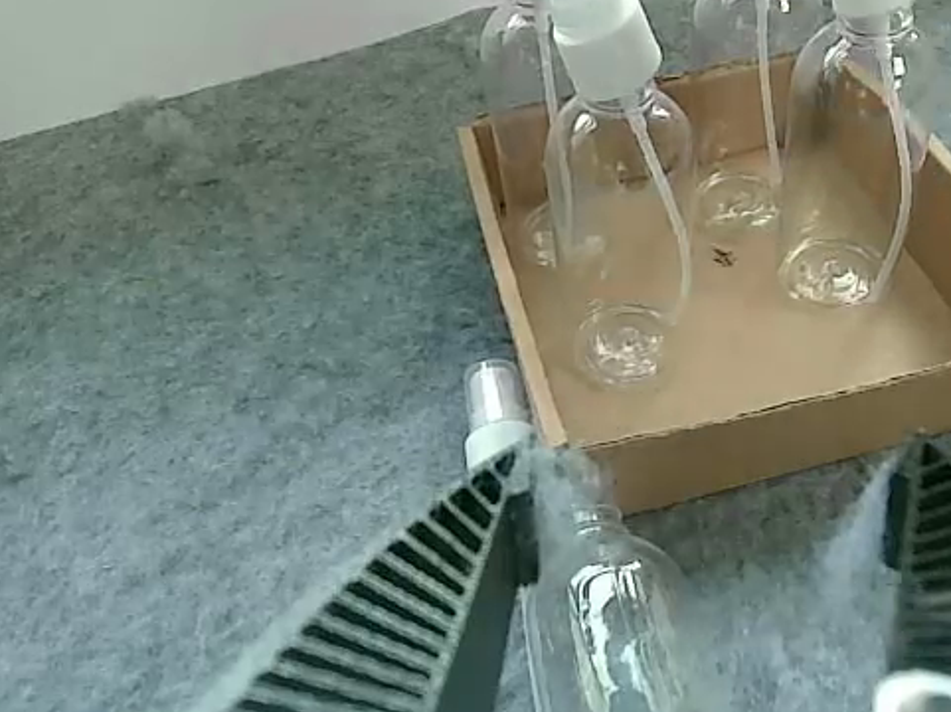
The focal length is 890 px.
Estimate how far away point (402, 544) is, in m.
0.108
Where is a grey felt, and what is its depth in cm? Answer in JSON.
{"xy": [226, 301], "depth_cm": 32.8}
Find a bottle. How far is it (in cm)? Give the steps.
Position in the image: (621, 151)
Edges: (547, 148), (690, 133)
Apparent size = √((690 − 547)² + (148 − 133)²) = 144 px
True size ≈ 3.8 cm
Depth = focal length × true size / apparent size = 890 × 3.8 / 144 = 23.5 cm
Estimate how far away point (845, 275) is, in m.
0.310
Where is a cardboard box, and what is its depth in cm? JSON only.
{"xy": [779, 364], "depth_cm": 29.0}
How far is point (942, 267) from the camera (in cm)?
29.8
